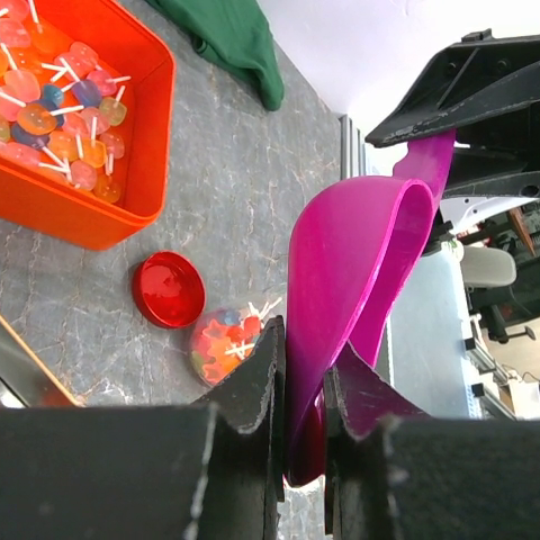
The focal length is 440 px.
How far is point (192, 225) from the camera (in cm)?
42.1
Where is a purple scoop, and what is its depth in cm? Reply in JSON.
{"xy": [358, 239], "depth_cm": 12.0}
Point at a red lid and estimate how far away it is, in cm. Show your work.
Position in the image: (168, 287)
Opposite edges: (142, 264), (196, 318)
Apparent size = √((196 - 142)² + (318 - 264)²) = 76 px
Real size ≈ 6.4 cm
Depth = focal length · real size / apparent size = 440 · 6.4 / 76 = 37.1 cm
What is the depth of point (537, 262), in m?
3.355
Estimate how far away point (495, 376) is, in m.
1.122
